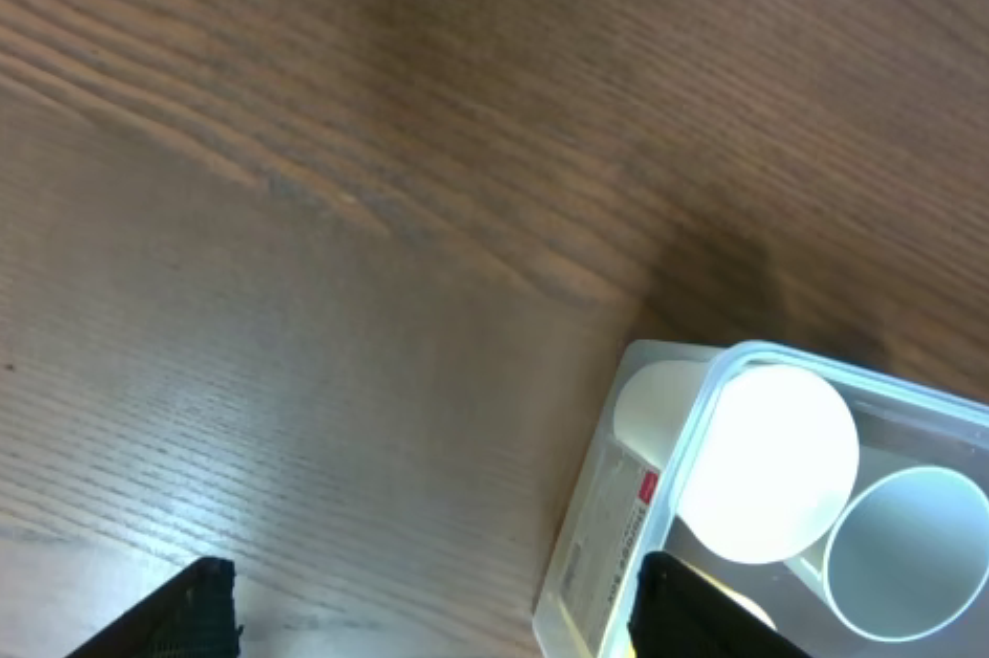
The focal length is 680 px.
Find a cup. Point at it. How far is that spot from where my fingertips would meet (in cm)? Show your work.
Where the fingertips would meet: at (413, 590), depth ≈ 9.5 cm
Cup: at (897, 568), depth ≈ 29.9 cm
Forward = object depth - fingertip depth = 29.9 - 9.5 = 20.4 cm
Right of the fingertips ≈ 21.3 cm
Down from the fingertips ≈ 6.4 cm
Distance = √(forward² + right² + down²) = √(20.4² + 21.3² + 6.4²) = 30.2 cm
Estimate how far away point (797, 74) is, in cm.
33.3
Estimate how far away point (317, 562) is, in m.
0.33
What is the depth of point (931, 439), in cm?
37.3
